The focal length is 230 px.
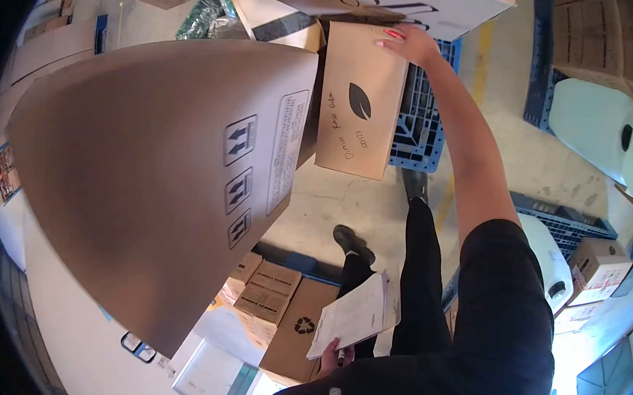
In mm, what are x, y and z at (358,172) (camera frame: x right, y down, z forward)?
(105, -62, 569)

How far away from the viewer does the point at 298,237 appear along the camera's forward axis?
4.509 ft

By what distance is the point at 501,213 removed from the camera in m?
0.185

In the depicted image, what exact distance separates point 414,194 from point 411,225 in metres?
0.189

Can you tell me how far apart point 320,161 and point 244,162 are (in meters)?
0.360

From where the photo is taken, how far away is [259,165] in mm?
284

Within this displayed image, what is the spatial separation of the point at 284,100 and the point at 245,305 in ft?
3.490

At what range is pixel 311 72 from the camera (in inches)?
12.01

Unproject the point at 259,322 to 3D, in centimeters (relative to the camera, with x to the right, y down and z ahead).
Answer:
(-29.2, 62.0, 100.1)

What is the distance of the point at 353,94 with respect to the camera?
47.3 cm

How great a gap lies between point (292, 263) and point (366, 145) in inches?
41.74

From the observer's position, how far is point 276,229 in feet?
4.619

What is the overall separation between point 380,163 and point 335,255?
925 millimetres

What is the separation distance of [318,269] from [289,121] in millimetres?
1177

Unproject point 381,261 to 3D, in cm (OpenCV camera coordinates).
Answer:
(33.0, 33.0, 112.2)

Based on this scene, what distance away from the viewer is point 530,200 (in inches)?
27.70

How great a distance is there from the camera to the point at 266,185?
0.326 m

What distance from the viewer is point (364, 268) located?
3.426ft
